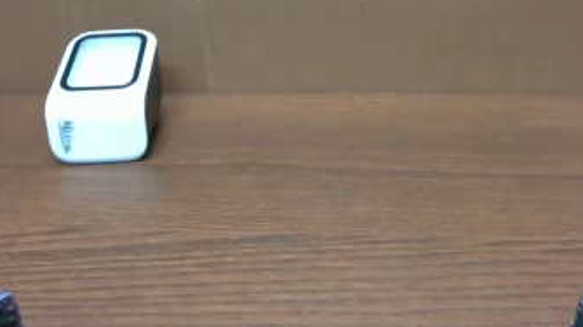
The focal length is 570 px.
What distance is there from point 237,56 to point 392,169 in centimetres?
23.7

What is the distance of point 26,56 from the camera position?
2.142 ft

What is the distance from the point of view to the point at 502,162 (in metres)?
0.481

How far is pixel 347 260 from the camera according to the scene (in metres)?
0.386

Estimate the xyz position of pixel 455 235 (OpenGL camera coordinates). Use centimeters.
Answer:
(11.5, -5.0, -40.2)

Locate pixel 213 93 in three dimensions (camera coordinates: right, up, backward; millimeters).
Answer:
(-90, 81, -645)

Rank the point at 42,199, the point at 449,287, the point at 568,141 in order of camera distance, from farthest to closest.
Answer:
1. the point at 568,141
2. the point at 42,199
3. the point at 449,287

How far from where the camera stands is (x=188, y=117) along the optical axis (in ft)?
1.941

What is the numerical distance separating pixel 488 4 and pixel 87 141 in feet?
1.347

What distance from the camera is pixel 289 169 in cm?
49.0

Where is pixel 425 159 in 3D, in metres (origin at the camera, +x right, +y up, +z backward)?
(0.117, 0.004, -0.493)

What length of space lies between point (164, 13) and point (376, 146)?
0.913 ft

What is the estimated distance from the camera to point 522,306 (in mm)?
341

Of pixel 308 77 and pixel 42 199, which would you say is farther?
pixel 308 77

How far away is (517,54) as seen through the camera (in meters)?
0.584

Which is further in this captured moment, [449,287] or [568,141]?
[568,141]

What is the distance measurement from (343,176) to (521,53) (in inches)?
10.14

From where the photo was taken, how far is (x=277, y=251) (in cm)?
39.6

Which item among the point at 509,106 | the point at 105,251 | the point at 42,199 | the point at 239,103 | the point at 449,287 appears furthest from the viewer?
the point at 239,103

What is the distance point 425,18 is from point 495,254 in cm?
28.7

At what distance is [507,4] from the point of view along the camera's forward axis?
0.559 m

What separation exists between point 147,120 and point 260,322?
0.241m

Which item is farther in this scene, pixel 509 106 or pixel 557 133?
pixel 509 106
